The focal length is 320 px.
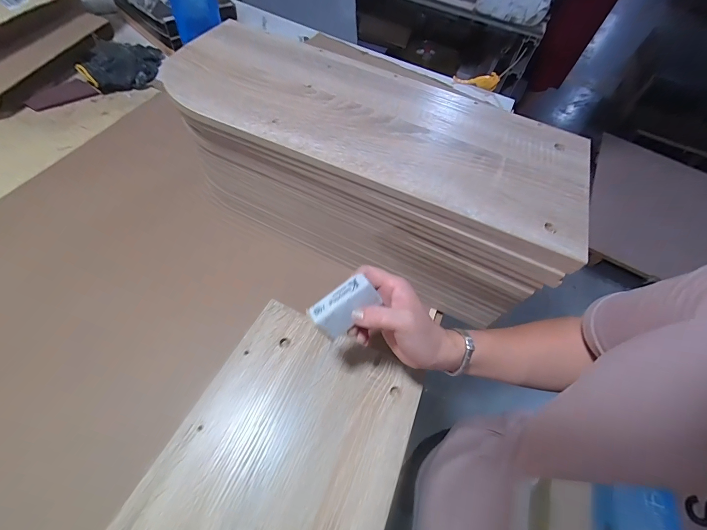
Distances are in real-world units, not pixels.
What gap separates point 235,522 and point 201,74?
546mm

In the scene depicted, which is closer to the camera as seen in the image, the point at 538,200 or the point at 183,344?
the point at 538,200

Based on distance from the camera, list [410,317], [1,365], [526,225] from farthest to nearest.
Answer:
[1,365] → [526,225] → [410,317]

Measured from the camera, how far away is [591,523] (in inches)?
7.28

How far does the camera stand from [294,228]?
53.9 centimetres

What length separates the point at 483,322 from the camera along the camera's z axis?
19.74 inches

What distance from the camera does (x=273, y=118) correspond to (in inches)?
16.12

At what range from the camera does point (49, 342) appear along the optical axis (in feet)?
1.467

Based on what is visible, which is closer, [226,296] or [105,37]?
[226,296]

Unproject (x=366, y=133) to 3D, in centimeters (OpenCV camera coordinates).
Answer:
(1.7, -16.8, 41.4)

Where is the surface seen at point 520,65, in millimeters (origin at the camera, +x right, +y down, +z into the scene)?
(735, -880, 1418)

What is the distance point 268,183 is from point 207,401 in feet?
0.990

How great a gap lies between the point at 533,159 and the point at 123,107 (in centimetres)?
83.7

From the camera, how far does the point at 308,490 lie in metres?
0.353

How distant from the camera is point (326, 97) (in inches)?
17.69

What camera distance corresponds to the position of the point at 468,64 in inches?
72.96

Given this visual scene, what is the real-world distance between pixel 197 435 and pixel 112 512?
13.0cm

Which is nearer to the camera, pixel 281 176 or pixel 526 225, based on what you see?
pixel 526 225

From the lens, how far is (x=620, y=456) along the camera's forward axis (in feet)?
0.624

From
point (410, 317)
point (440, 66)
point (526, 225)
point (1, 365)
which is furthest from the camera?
point (440, 66)

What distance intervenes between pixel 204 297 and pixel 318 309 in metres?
0.324

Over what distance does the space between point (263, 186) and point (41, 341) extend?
370 mm

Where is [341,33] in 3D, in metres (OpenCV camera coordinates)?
(-0.055, -1.110, 1.545)
